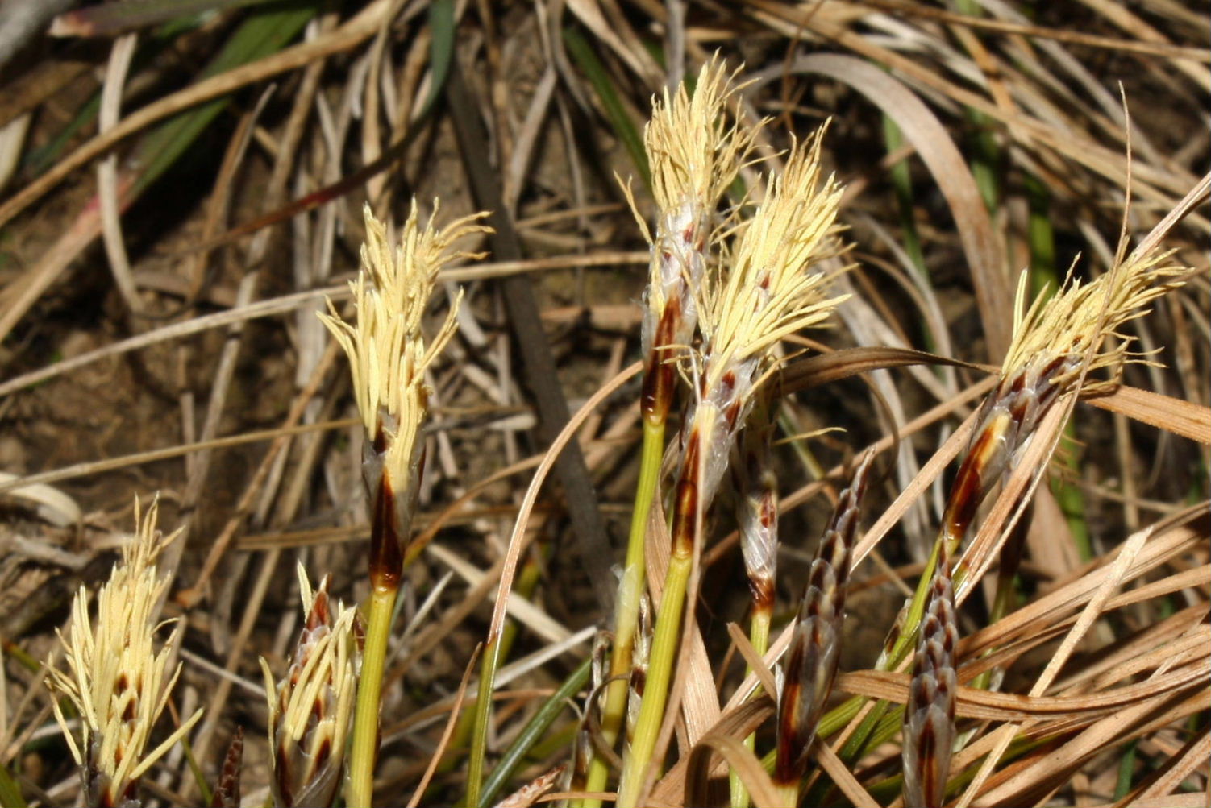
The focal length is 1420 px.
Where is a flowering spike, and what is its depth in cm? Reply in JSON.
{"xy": [817, 636], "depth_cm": 8.3}
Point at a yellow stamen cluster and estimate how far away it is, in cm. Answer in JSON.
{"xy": [689, 188], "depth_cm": 9.4}
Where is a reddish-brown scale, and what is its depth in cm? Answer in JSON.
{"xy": [685, 501], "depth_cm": 8.8}
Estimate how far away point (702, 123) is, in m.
0.09
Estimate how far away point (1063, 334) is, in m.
0.09
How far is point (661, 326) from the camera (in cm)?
9.3
